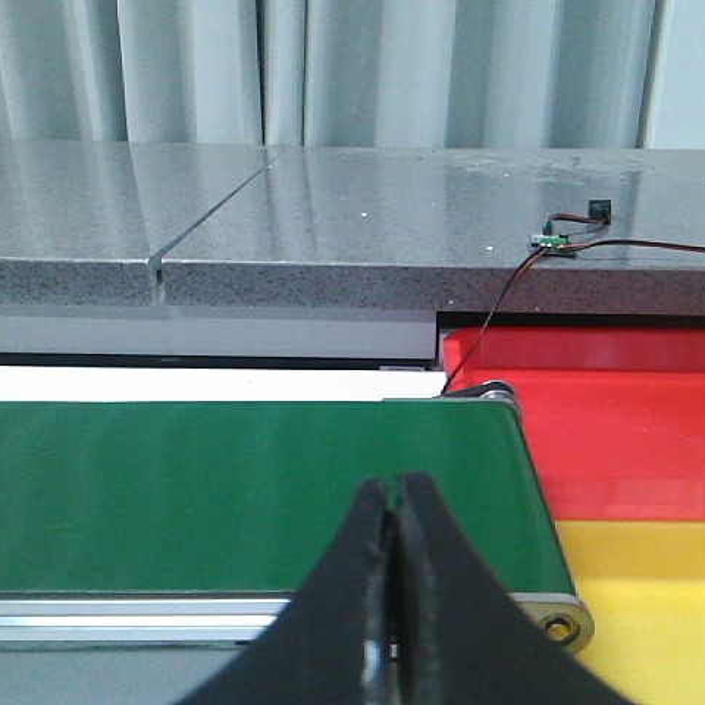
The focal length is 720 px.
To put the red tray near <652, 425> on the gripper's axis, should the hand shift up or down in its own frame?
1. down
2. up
1
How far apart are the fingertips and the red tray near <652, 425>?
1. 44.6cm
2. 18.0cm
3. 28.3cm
1
